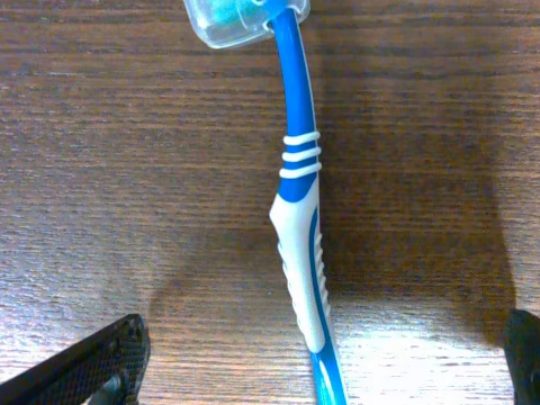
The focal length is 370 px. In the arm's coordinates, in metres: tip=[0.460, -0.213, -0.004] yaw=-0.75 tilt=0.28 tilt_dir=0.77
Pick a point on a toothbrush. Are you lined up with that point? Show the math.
Toothbrush: pixel (231, 21)
Spot straight below the gripper: (315, 335)
Gap right in the image ≈ -0.018 m
Gap up in the image ≈ 0.074 m
Image right, in the arm's axes = (cos(yaw), sin(yaw)) = (cos(-0.75), sin(-0.75)) = (0.732, -0.682)
Image up, in the arm's axes = (-sin(yaw), cos(yaw)) = (0.682, 0.732)
Move = gap right · image right + gap up · image up = -0.018 · (0.732, -0.682) + 0.074 · (0.682, 0.732) = (0.037, 0.066) m
Target = tip + move = (0.460, -0.213) + (0.037, 0.066) = (0.497, -0.147) m
Length of the move = √(0.037² + 0.066²) = 0.076 m
Lined up (within 0.02 m)? 0.076 ≥ 0.02, so no
